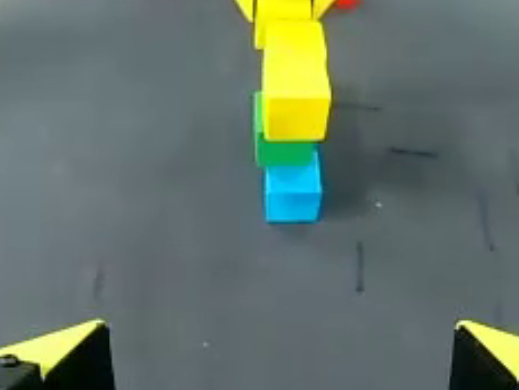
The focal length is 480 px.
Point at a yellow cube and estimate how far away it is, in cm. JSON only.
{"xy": [280, 1], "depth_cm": 25.7}
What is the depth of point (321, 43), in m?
0.24
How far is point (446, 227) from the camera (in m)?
0.28
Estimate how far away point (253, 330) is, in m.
0.23
